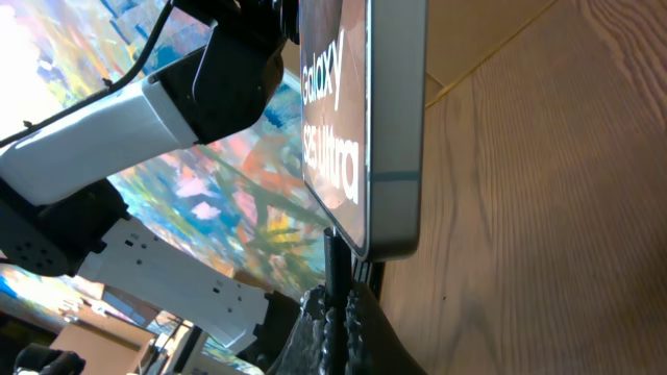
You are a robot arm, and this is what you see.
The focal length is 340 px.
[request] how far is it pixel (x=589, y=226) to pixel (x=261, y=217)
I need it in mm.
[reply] 1104 millimeters.
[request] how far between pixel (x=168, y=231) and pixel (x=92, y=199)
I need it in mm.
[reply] 1324 millimeters.
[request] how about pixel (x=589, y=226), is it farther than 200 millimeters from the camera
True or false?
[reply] True.
